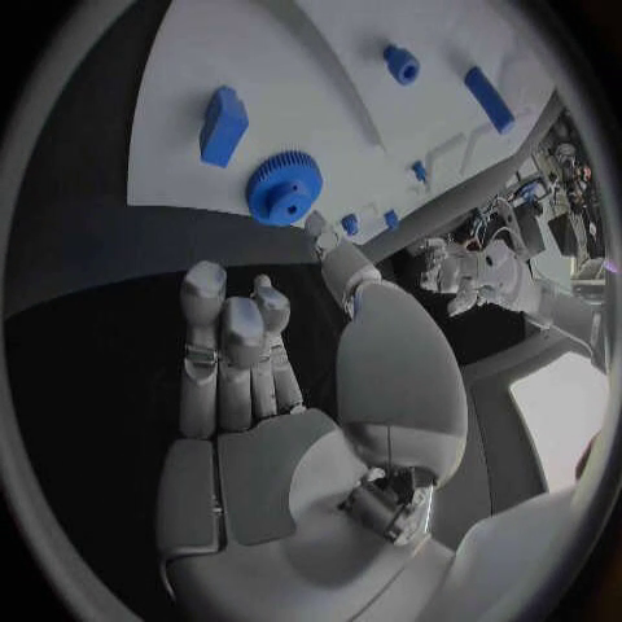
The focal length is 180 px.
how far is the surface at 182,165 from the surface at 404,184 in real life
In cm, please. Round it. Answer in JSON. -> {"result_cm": 25}
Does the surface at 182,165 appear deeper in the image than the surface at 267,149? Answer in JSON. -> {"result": false}
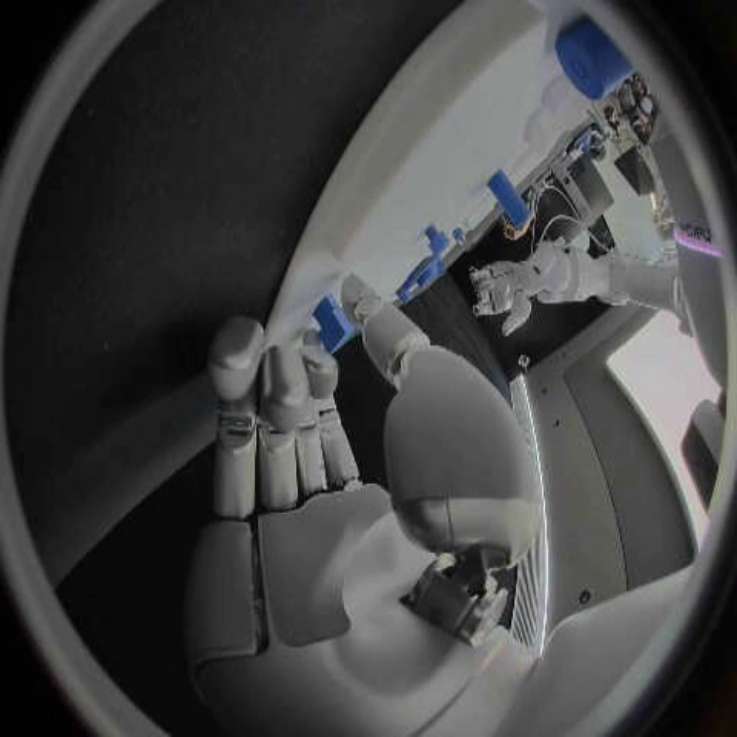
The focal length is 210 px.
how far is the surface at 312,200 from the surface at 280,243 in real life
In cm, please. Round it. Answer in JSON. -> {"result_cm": 2}
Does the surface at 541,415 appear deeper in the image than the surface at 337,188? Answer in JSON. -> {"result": true}
